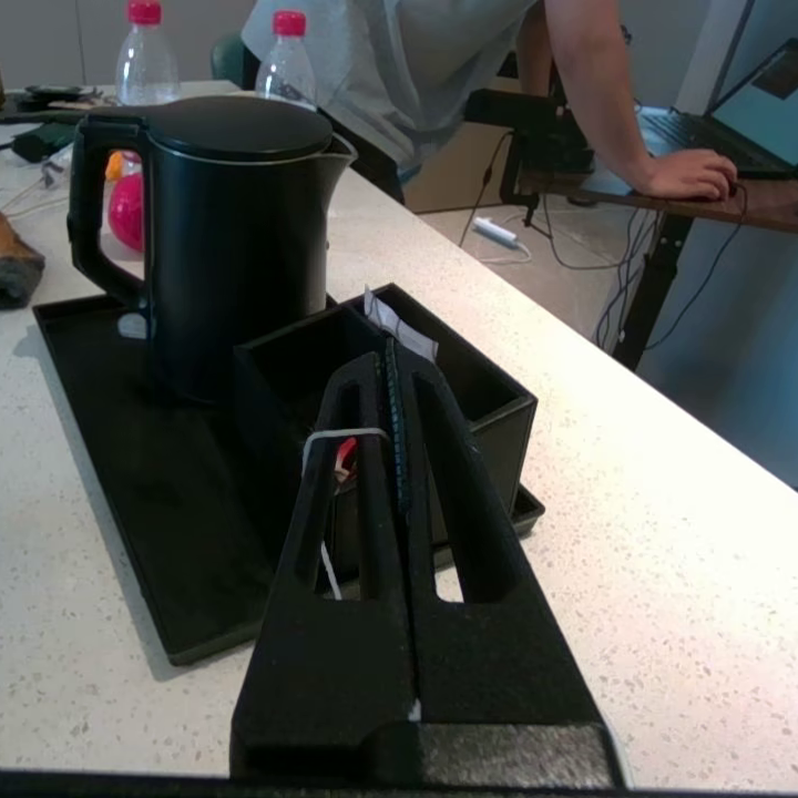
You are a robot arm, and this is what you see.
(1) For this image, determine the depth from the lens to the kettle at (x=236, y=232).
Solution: 45.0 cm
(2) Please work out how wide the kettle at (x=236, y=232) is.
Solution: 19.1 cm
